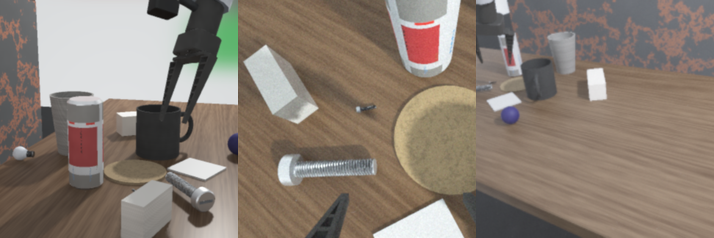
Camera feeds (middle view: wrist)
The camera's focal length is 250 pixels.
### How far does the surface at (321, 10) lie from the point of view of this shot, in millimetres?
Roughly 314 millimetres.

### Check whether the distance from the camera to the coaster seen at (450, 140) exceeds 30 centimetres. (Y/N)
N.

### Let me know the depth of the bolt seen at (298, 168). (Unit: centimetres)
Roughly 25.4 centimetres.

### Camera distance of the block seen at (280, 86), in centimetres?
Roughly 25.0 centimetres.

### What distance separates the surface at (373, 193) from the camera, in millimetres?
Roughly 248 millimetres.

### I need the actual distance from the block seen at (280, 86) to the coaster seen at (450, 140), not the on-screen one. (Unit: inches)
Roughly 6.8 inches.

